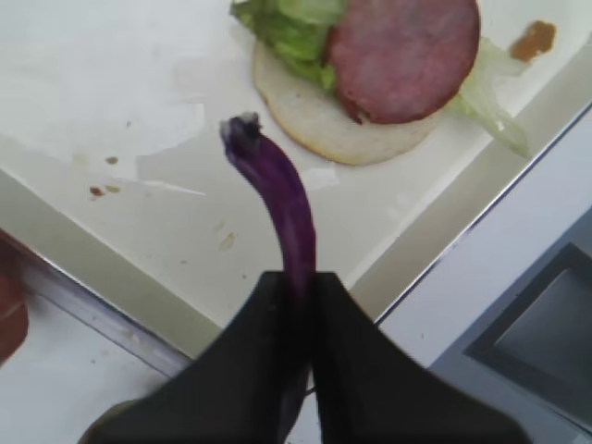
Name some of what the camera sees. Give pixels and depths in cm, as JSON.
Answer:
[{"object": "cream-white tray", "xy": [139, 92], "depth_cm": 19.0}, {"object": "long purple cabbage strip", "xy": [277, 185], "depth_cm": 10.5}]

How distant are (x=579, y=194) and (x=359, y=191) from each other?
11.8cm

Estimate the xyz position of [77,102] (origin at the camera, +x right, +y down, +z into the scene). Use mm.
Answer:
(-90, -40, 187)

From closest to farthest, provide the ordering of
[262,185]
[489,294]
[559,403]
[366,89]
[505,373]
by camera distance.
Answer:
[262,185] < [366,89] < [489,294] < [559,403] < [505,373]

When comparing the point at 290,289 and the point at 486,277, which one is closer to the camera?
the point at 290,289

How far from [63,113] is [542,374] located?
15.68 inches

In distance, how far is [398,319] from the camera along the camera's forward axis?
24.0 cm

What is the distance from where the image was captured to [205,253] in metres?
0.213

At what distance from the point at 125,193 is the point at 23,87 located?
2.24 inches

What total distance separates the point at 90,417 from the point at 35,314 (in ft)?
0.200

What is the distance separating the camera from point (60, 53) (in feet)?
0.596

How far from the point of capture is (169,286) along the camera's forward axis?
0.701 ft

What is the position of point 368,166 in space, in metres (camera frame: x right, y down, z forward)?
(0.034, -0.016, 0.213)

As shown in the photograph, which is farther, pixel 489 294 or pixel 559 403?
pixel 559 403

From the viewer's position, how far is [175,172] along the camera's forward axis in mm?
201

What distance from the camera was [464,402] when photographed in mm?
61

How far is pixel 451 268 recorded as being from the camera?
0.775 feet

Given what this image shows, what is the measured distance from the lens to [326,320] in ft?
0.295
